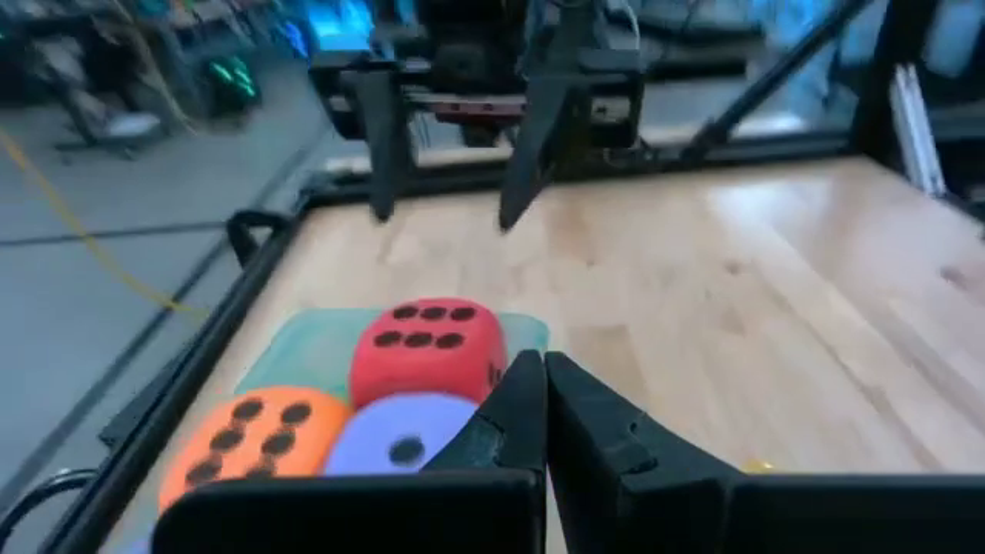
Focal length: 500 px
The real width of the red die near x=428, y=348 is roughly 85 millimeters.
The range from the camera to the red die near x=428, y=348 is 273 millimeters.
